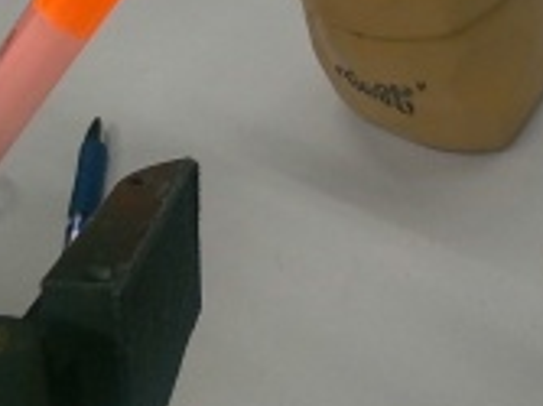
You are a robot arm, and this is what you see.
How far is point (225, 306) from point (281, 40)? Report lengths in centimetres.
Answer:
12.4 cm.
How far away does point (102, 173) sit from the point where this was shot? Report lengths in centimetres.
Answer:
30.3 cm.
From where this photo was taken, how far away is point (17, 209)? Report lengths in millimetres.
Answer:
321 mm.
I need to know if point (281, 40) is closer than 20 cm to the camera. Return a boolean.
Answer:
False
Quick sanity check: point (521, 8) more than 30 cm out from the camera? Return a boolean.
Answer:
False
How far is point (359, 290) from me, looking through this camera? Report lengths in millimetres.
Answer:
224 mm.
